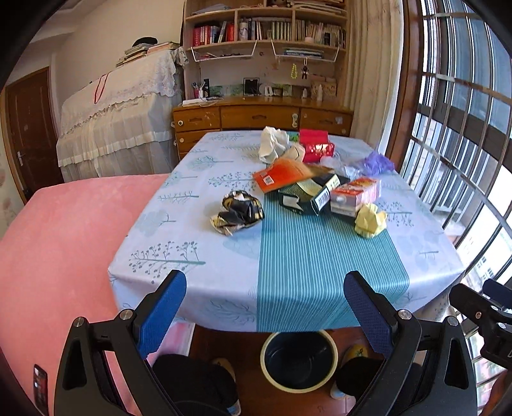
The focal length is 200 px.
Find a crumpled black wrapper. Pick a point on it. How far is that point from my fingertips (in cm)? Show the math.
Where the fingertips would meet: at (263, 269), depth: about 13.1 cm
Crumpled black wrapper: at (237, 212), depth: about 27.9 cm
Forward = object depth - fingertip depth = 27.9 - 13.1 = 14.8 cm
Right of the fingertips: about -3.7 cm
Down from the fingertips: about -4.3 cm
Straight-line distance = sqrt(forward^2 + right^2 + down^2) = sqrt(14.8^2 + (-3.7)^2 + (-4.3)^2) = 15.8 cm
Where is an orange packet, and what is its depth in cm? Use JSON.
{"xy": [285, 171], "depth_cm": 38.1}
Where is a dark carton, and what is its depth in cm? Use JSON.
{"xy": [307, 195], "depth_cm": 32.1}
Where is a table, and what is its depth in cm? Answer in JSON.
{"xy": [298, 265], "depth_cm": 25.5}
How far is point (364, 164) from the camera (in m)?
0.420
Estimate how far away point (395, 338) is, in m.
0.052
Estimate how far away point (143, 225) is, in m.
0.308
